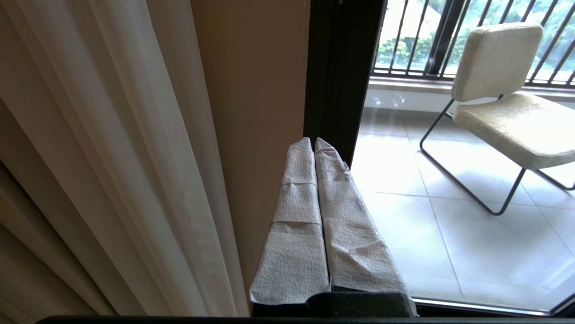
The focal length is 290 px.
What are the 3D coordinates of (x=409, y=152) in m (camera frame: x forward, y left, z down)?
(1.900, -0.785, -0.116)

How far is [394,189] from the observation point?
166.5 centimetres

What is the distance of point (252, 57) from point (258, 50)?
1.4 cm

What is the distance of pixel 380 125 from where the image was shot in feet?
6.83

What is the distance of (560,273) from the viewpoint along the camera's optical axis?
1.31 meters

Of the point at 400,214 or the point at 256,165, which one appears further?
the point at 400,214

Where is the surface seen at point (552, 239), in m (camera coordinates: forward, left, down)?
(1.444, -1.299, 0.338)

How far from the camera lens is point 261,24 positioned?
0.37 m

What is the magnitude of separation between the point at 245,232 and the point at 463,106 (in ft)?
5.08

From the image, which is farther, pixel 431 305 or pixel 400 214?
pixel 400 214

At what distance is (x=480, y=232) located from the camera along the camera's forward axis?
4.821ft

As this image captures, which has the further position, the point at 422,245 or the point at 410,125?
the point at 410,125

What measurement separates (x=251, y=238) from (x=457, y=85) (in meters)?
1.50

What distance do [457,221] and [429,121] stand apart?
2.906 ft

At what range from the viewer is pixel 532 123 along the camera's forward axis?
59.75 inches

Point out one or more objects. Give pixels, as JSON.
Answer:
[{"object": "curtains", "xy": [103, 149]}]

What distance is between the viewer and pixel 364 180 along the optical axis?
1.70 meters

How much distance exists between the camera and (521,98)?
67.84 inches
